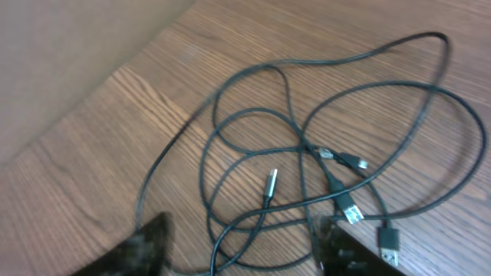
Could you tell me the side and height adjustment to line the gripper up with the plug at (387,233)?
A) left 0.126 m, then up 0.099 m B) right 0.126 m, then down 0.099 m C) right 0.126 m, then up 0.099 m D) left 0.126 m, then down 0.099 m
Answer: B)
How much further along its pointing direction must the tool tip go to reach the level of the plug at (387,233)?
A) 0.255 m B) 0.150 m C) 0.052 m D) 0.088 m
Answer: D)
